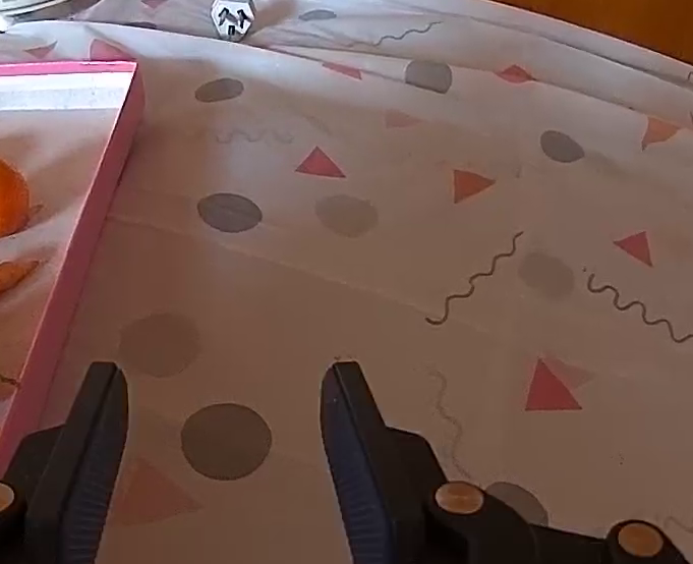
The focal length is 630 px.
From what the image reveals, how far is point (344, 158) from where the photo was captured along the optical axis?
33.9 cm

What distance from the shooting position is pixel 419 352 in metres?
0.252

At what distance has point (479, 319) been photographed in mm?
270

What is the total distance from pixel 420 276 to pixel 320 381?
76 mm

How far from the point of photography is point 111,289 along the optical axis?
0.814 feet

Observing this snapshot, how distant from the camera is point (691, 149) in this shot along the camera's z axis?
372mm

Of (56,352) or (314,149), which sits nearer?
(56,352)

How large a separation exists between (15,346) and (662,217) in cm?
35.1

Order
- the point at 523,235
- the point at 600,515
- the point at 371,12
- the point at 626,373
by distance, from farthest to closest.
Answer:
the point at 371,12, the point at 523,235, the point at 626,373, the point at 600,515

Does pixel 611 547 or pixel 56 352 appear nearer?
pixel 611 547

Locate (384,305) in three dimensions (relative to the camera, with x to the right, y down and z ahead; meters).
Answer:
(0.016, 0.010, 0.267)

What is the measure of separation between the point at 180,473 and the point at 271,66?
0.908 ft

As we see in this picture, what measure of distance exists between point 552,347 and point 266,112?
210 mm

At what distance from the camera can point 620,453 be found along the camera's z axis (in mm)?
230

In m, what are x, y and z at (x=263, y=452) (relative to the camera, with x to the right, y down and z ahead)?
(-0.027, 0.059, 0.209)

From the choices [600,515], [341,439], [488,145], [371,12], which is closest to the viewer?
[341,439]

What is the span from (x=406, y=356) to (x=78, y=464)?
17.8 cm

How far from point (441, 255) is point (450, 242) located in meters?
0.010

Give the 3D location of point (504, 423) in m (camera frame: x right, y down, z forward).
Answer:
(0.062, 0.055, 0.233)

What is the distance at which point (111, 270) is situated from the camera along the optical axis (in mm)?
255

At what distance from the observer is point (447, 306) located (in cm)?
27.3

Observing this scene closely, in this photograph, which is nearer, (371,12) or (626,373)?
(626,373)

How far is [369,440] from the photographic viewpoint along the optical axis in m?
0.096
